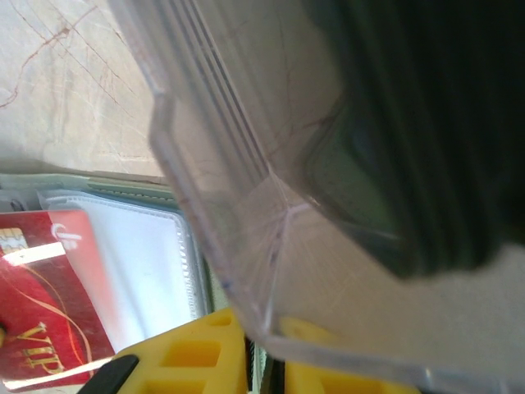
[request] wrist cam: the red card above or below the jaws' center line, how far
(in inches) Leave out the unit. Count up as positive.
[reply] -1.5
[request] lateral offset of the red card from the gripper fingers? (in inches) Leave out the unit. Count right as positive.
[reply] -3.3
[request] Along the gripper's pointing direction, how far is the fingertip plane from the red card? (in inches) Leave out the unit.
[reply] 0.8
